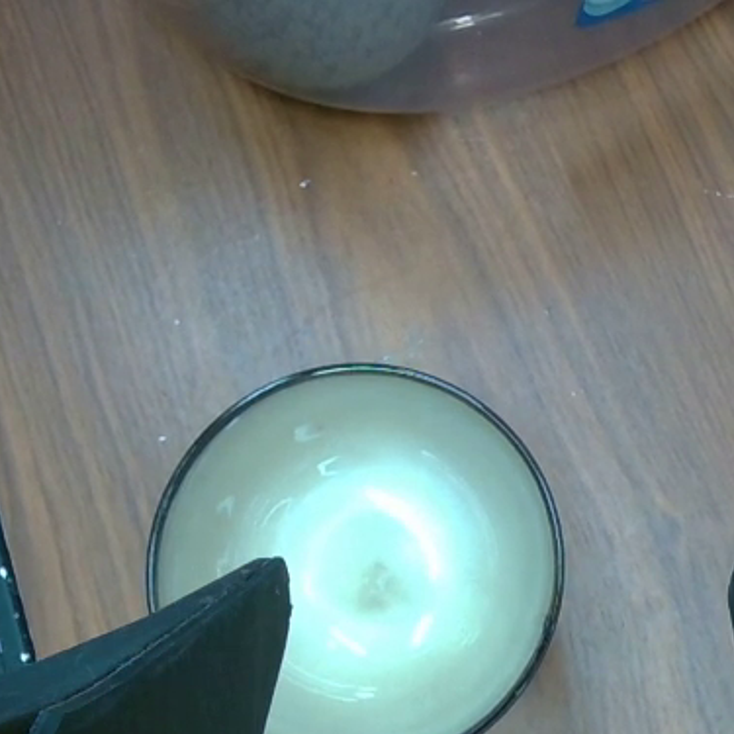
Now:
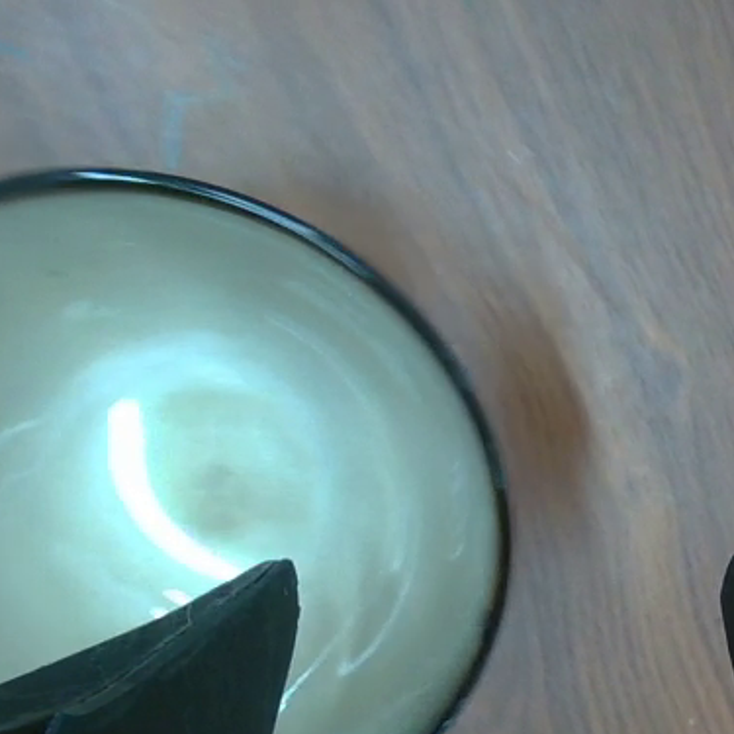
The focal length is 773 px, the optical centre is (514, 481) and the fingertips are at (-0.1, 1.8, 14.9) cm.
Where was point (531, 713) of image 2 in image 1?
out of view
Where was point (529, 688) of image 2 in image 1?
out of view
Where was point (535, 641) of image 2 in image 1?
[579, 720]
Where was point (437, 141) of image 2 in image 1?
[530, 384]
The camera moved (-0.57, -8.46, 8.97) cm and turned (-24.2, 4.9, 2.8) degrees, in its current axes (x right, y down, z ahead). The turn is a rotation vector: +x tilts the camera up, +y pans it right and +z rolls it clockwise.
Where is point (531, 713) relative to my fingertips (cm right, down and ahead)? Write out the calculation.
Same point in image 1: out of view, so can't triangulate
Depth by eye: about 22.9 cm
Right of the camera = (x - centre x) * depth / focal length = (531 - 514) * 22.9 / 773 = 0.5 cm
Down from the camera = (y - centre y) * depth / focal length = (713 - 481) * 22.9 / 773 = 6.9 cm
Offset = (right, down, depth) - fingertips = (0.5, 6.9, 22.9) - (-0.1, 1.8, 14.9) = (0.6, 5.1, 8.0) cm
Would the fingertips close on that exact spot? no
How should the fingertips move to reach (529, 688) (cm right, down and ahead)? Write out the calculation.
Same point in image 1: out of view, so can't triangulate
Depth by eye: about 22.7 cm
Right of the camera = (x - centre x) * depth / focal length = (529 - 514) * 22.7 / 773 = 0.4 cm
Down from the camera = (y - centre y) * depth / focal length = (688 - 481) * 22.7 / 773 = 6.1 cm
Offset = (right, down, depth) - fingertips = (0.4, 6.1, 22.7) - (-0.1, 1.8, 14.9) = (0.5, 4.3, 7.8) cm
Would the fingertips close on that exact spot? no
